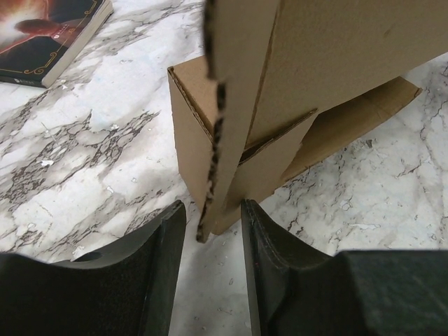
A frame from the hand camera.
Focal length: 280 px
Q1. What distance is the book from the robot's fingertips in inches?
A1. Approximately 10.7 inches

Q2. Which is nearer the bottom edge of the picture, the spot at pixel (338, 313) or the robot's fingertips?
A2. The spot at pixel (338, 313)

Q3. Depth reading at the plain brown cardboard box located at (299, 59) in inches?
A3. Approximately 3.3 inches

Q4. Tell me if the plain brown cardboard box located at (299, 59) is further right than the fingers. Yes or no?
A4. Yes

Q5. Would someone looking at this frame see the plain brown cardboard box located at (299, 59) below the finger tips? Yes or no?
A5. No

